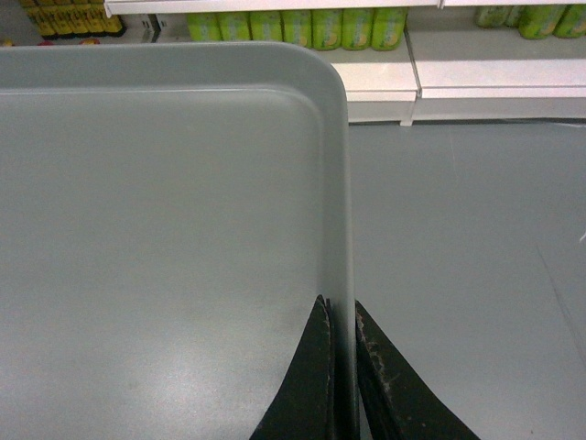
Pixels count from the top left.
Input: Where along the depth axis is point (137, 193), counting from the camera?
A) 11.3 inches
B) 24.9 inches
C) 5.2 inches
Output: C
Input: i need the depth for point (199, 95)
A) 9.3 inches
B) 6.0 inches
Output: B
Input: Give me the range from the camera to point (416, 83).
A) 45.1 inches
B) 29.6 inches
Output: A
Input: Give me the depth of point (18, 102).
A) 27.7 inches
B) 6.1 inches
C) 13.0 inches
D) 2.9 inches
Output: B
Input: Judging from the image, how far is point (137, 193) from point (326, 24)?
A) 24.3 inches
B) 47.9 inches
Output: B
